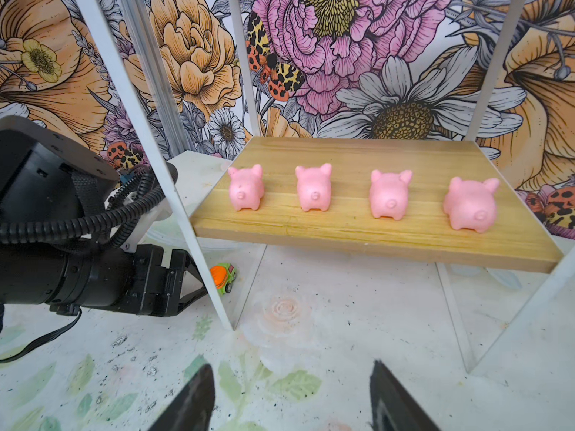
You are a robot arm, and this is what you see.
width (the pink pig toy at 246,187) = 31 mm.
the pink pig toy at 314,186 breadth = 29 mm.
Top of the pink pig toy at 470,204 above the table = 190 mm.
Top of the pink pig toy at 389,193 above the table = 191 mm.
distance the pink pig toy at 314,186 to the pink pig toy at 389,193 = 60 mm.
